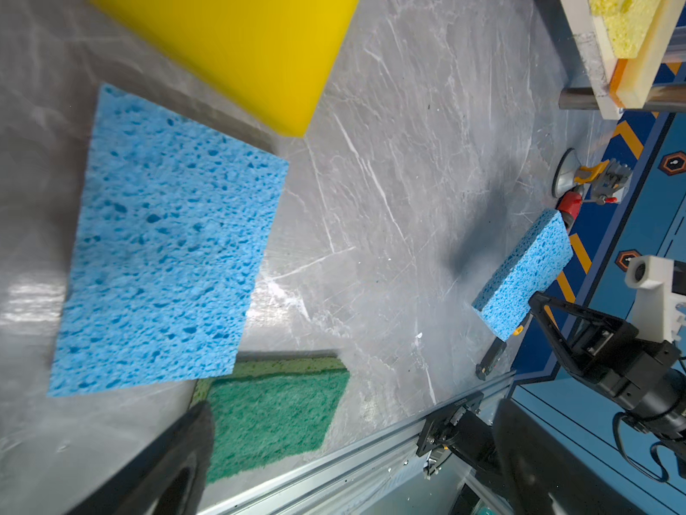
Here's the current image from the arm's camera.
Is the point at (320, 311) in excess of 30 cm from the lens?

no

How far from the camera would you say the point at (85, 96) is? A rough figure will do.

11 cm

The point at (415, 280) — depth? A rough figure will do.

29 cm

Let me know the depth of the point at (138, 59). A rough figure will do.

12 cm

